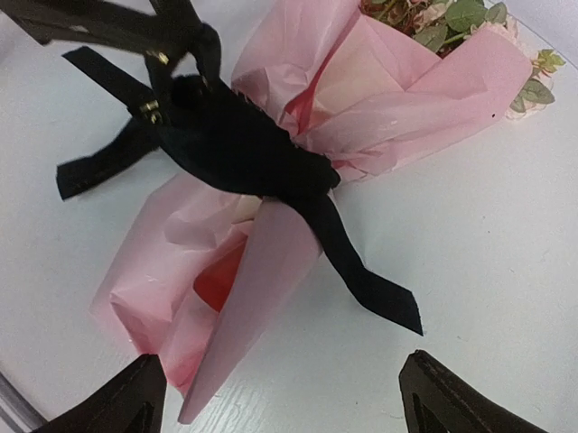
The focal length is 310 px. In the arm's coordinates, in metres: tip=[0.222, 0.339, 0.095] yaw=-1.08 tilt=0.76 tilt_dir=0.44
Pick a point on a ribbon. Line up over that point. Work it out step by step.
Ribbon: pixel (245, 149)
Where the gripper would land: (278, 342)
Gap right in the image ≈ -0.018 m
Gap up in the image ≈ 0.094 m
Image right, in the arm's axes = (cos(yaw), sin(yaw)) = (cos(-1.08), sin(-1.08)) = (0.471, -0.882)
Image up, in the arm's axes = (-sin(yaw), cos(yaw)) = (0.882, 0.471)
Move = gap right * image right + gap up * image up = -0.018 * (0.471, -0.882) + 0.094 * (0.882, 0.471) = (0.074, 0.060) m
Goal = tip + move = (0.222, 0.339) + (0.074, 0.060) = (0.296, 0.399) m
Length of the move = sqrt(0.074^2 + 0.060^2) = 0.095 m
Lined up to begin with (within 0.02 m)? 0.095 >= 0.02, so no
